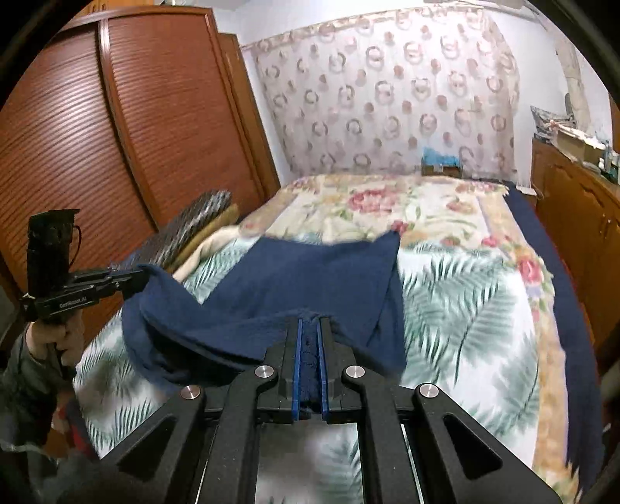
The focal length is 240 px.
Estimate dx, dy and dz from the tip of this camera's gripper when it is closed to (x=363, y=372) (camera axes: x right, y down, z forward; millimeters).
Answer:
(19, 4, -48)

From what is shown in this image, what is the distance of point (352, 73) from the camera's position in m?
1.46

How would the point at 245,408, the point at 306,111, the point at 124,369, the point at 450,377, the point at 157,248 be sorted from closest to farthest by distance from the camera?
the point at 245,408 → the point at 450,377 → the point at 124,369 → the point at 157,248 → the point at 306,111

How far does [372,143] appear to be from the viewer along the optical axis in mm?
1810

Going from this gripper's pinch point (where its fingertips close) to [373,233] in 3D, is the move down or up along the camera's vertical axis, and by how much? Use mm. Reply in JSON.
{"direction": "up", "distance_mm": 166}

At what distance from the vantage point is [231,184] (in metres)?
1.32

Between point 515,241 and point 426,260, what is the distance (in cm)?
76.1

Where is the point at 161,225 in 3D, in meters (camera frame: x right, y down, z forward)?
(-0.682, -0.178, 0.946)

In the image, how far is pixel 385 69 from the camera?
133.9 cm

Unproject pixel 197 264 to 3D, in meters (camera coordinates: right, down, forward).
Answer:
(-0.263, -0.001, 0.524)

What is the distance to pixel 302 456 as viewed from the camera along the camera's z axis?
21.3 centimetres

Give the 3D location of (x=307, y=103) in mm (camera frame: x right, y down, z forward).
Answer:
(-10, -1424, 1780)

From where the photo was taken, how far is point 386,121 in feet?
5.37

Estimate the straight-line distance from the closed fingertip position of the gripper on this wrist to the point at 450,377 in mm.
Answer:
240

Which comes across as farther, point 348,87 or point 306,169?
point 306,169

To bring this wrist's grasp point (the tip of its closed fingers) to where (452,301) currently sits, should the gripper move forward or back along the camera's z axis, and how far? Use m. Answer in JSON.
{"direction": "forward", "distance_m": 0.196}

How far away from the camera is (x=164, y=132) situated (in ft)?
2.80

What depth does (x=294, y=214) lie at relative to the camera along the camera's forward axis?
1243 mm

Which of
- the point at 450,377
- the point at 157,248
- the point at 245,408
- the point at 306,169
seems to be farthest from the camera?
the point at 306,169

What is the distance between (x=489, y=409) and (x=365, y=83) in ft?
6.87

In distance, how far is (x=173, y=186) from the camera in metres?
0.98

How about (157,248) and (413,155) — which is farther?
(413,155)

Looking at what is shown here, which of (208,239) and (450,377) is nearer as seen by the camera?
(450,377)

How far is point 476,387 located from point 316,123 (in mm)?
2188

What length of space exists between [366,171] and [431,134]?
68.7 centimetres

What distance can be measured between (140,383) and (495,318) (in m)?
0.60

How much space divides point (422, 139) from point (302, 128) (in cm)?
106.9
